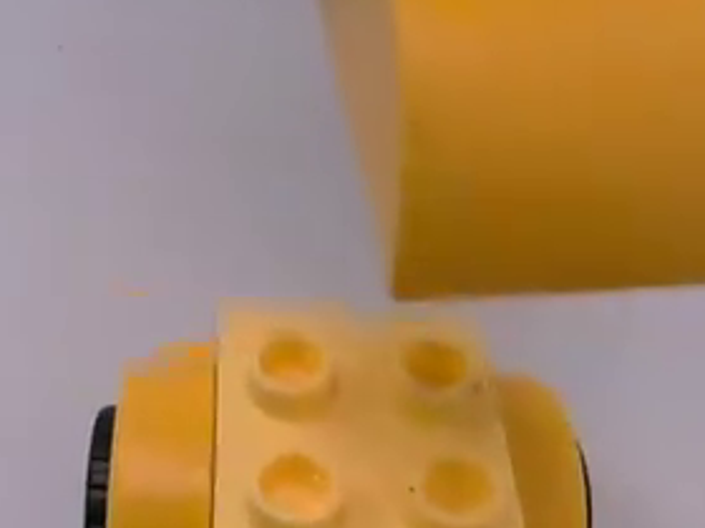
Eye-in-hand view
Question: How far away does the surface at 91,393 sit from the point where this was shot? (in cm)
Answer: 15.7

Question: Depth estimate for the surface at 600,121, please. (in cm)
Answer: 7.3

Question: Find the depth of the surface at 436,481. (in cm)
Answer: 10.3

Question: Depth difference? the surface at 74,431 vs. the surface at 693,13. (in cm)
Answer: 7.6

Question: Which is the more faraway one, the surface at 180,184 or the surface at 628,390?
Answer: surface at 180,184

